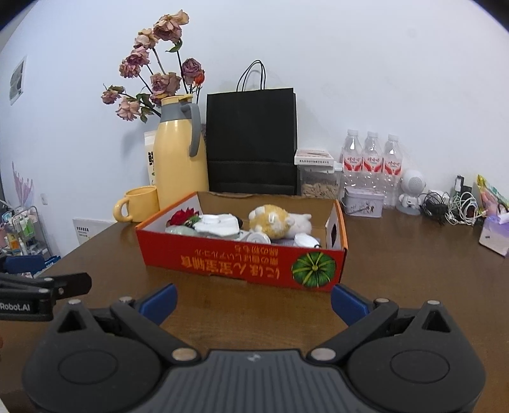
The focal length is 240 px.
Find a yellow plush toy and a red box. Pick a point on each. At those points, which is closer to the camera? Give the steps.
Yellow plush toy: at (271, 220), depth ≈ 36.0 cm
Red box: at (271, 264), depth ≈ 31.6 cm
Compare the depths: 31.6 < 36.0
Closer: red box
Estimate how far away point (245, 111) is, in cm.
58.7
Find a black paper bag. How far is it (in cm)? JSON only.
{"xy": [251, 128], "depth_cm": 59.9}
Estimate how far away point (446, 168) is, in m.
0.575
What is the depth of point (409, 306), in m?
0.269
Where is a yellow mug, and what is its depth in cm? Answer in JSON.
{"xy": [142, 201], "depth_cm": 56.4}
